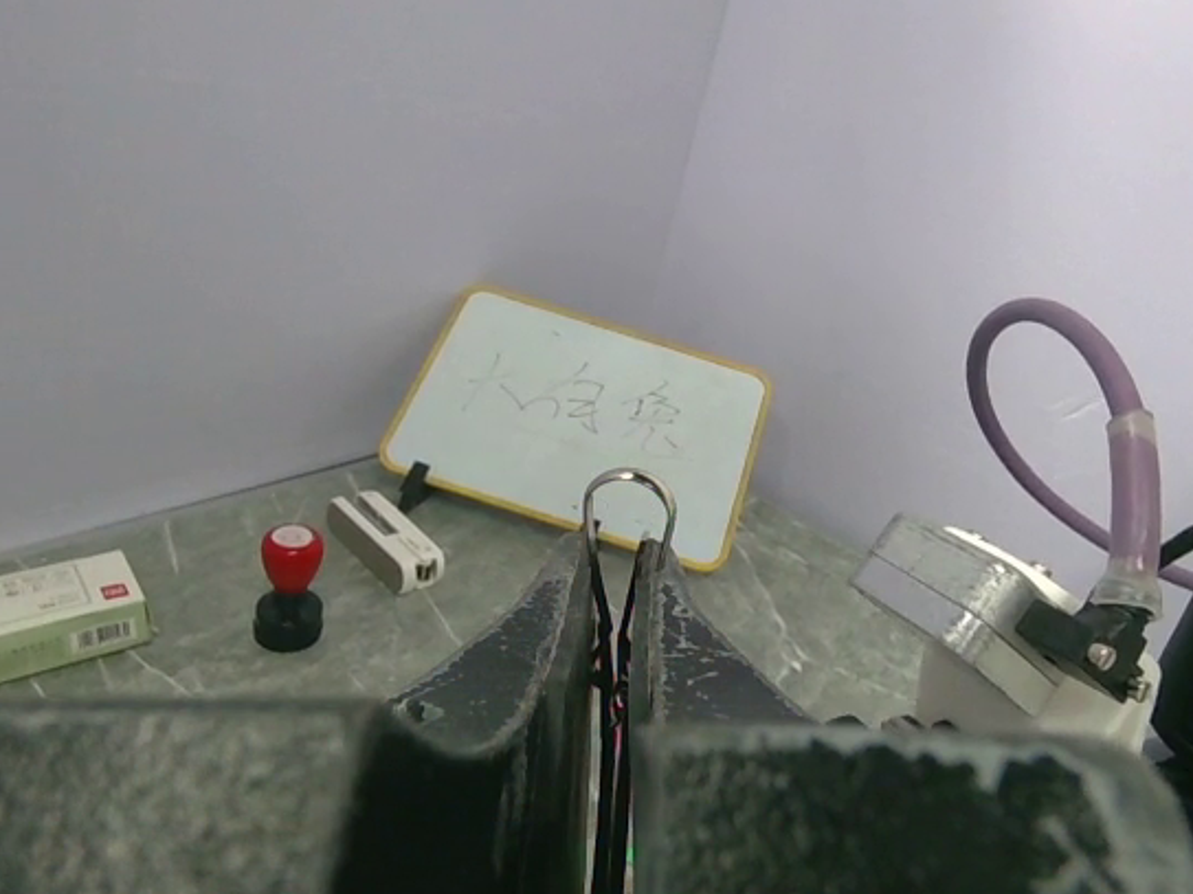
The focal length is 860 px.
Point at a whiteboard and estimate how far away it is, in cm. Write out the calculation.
Location: (537, 398)
Edge pixels: (422, 373), (747, 477)
Size in the image = sqrt((747 - 422)^2 + (477 - 373)^2) = 341 px
Physical size: about 29.5 cm
Depth = focal length * physical size / size in the image = 860 * 29.5 / 341 = 74.4 cm
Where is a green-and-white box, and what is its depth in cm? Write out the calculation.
Location: (29, 622)
Edge pixels: (33, 569), (57, 667)
Size in the image = sqrt((57 - 33)^2 + (667 - 569)^2) = 101 px
Physical size: about 5.9 cm
Depth = focal length * physical size / size in the image = 860 * 5.9 / 101 = 50.2 cm
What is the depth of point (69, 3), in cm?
46.8
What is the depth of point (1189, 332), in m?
0.665
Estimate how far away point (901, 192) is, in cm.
78.0
